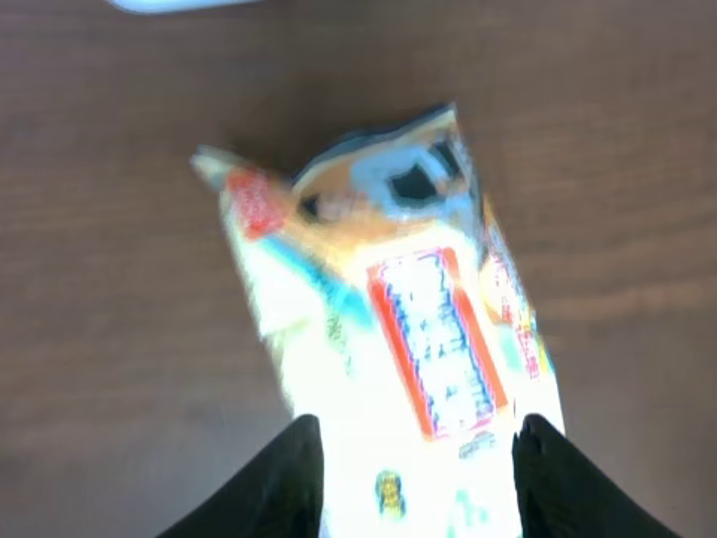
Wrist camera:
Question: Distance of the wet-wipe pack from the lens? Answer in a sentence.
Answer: The wet-wipe pack appears at a camera distance of 19.9 centimeters.

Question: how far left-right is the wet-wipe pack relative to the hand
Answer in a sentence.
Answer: The lateral offset of the wet-wipe pack from the gripper fingertips is 0.9 centimeters to the left.

